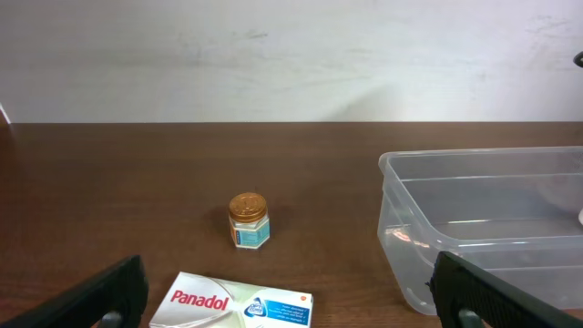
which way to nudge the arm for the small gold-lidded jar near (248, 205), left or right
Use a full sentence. Compared with the jaws, the small gold-lidded jar near (248, 205) is off to the left.
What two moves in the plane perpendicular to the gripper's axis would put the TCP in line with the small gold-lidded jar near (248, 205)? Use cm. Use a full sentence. The alignment correction needed for the small gold-lidded jar near (248, 205) in the gripper frame is 4.6 cm to the left and 10.2 cm down.
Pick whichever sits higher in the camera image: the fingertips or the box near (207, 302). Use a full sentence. In the camera image, the fingertips appear higher than the box near (207, 302).
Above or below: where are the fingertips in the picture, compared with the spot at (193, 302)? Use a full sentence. The fingertips appear above the spot at (193, 302) in the picture.
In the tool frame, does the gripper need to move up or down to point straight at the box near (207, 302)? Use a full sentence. In the tool frame, the vertical direction toward the box near (207, 302) is down.
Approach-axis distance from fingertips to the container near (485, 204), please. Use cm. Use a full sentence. Measured along the approach axis, the fingertips are short of the container near (485, 204) by 22.5 cm.
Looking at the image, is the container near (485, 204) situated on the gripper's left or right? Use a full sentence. Horizontally, the container near (485, 204) is offset from the gripper to the right.
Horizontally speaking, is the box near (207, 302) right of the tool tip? no
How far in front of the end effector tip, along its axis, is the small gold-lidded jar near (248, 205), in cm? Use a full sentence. Measured along the approach axis, the fingertips are short of the small gold-lidded jar near (248, 205) by 18.8 cm.
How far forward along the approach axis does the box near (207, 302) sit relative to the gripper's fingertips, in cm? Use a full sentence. Ignoring sideways offset, the box near (207, 302) is ahead of the fingertips along the gripper's pointing direction by 9.4 cm.
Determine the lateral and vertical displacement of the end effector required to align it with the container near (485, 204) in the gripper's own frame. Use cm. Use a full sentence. The alignment correction needed for the container near (485, 204) in the end effector's frame is 23.1 cm to the right and 12.5 cm down.
